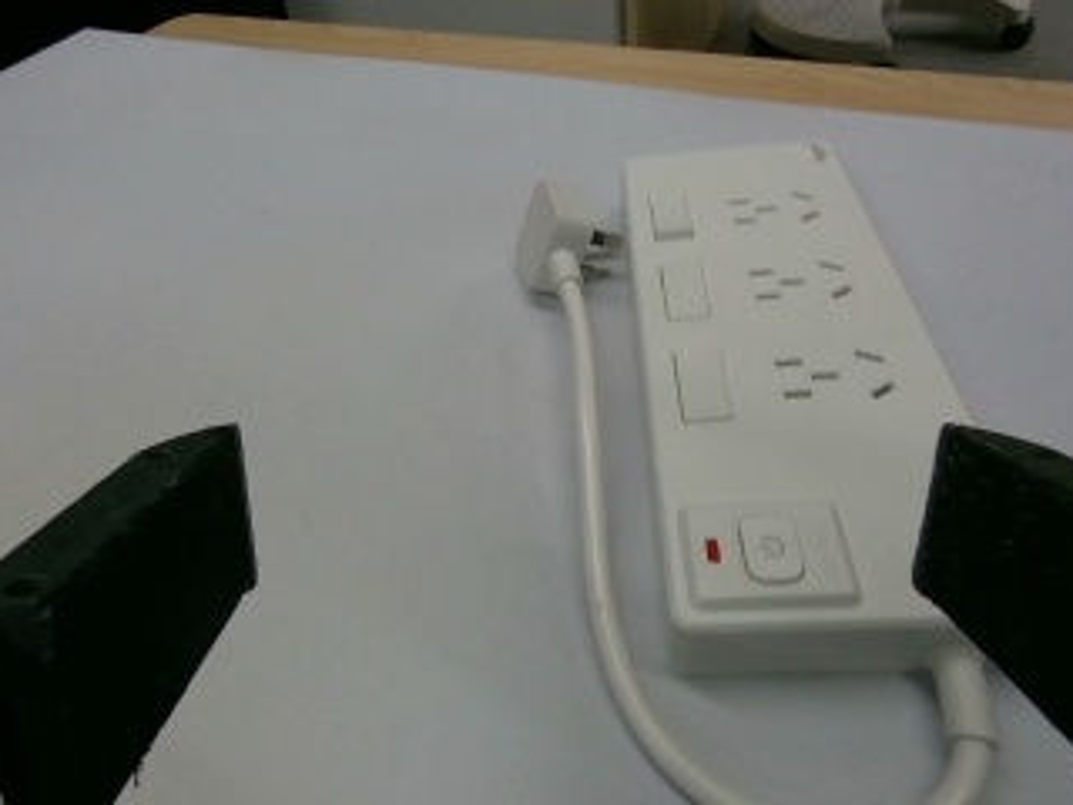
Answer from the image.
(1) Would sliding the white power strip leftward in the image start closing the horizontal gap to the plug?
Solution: yes
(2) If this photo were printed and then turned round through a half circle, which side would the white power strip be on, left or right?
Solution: left
